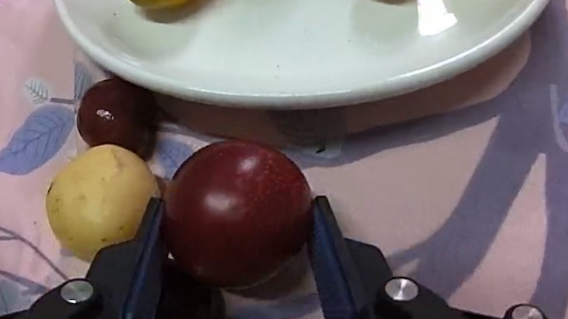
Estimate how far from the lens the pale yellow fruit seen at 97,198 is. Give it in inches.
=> 4.8 in
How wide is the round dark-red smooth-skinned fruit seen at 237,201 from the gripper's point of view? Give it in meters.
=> 0.038 m
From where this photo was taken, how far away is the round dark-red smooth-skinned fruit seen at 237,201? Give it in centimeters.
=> 10.0 cm
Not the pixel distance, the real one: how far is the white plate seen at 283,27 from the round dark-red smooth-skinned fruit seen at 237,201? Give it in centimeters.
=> 9.6 cm
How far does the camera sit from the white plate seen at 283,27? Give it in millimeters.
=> 177 mm
